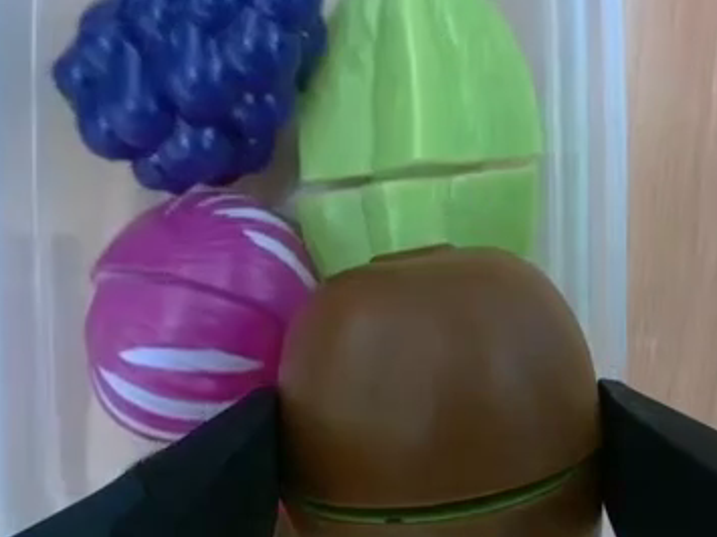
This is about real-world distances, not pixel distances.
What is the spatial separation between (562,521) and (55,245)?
147 millimetres

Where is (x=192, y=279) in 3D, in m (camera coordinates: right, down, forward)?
(-0.031, 0.002, 0.123)

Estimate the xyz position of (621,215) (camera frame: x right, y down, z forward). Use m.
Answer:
(0.067, -0.014, 0.167)

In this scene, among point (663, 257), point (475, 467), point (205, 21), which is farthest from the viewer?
point (663, 257)

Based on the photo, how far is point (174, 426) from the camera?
4.99 inches

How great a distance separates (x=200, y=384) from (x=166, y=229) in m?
0.031

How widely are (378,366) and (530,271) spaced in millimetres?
30

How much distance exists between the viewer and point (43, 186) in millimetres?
178

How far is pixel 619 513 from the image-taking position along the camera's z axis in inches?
3.67

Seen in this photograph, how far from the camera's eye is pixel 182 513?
0.214 ft

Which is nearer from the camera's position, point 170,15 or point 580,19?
point 170,15

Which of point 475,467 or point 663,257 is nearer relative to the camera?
point 475,467

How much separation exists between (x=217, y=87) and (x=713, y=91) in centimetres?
12.5

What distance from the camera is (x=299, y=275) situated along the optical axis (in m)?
0.130

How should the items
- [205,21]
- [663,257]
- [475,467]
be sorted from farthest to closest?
[663,257] > [205,21] > [475,467]

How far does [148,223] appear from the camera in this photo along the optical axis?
0.437 ft

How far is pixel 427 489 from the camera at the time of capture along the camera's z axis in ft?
0.286

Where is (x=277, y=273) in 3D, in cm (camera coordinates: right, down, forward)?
(-1.6, 0.1, 12.8)

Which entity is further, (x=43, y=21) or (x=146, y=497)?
(x=43, y=21)

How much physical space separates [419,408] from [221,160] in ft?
0.235

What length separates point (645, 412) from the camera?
9.1 cm

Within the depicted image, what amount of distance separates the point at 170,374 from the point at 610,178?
4.61 inches

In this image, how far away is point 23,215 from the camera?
0.178 m
